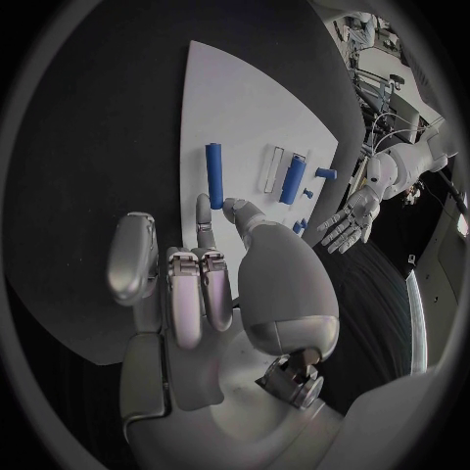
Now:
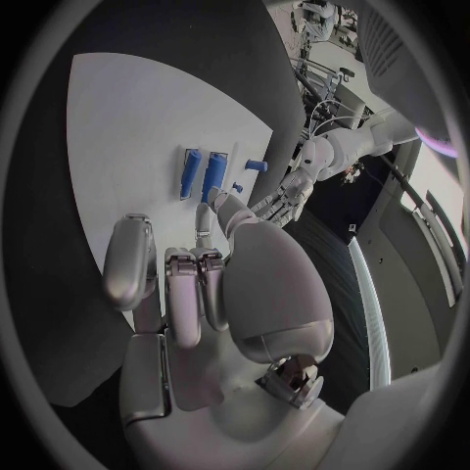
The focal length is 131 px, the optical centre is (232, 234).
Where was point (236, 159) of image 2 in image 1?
[308, 165]
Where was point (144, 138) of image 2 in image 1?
[242, 129]
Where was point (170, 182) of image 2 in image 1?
[257, 175]
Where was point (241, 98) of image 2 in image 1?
[313, 108]
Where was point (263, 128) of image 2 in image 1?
[331, 139]
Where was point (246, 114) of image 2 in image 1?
[317, 123]
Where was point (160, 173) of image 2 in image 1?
[250, 164]
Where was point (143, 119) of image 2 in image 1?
[242, 113]
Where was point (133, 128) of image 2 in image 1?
[234, 118]
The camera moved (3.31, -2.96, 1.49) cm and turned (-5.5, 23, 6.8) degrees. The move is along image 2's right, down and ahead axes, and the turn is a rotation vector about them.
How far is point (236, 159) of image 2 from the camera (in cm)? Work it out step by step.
Same point in image 1: (308, 165)
Lens distortion: too large to triangulate
Depth by eye ≈ 22.7 cm
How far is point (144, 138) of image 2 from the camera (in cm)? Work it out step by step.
Same point in image 1: (242, 129)
Lens distortion: too large to triangulate
Depth by eye ≈ 9.4 cm
